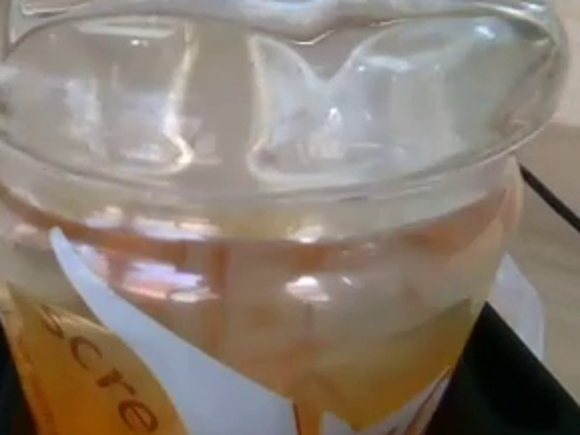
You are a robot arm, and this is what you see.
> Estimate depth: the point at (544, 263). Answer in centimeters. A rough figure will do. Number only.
33
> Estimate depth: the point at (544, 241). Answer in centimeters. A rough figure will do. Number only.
34
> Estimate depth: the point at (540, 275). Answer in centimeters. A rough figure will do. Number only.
32
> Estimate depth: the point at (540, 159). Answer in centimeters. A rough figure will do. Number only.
40
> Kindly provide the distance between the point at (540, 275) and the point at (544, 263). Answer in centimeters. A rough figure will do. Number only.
1
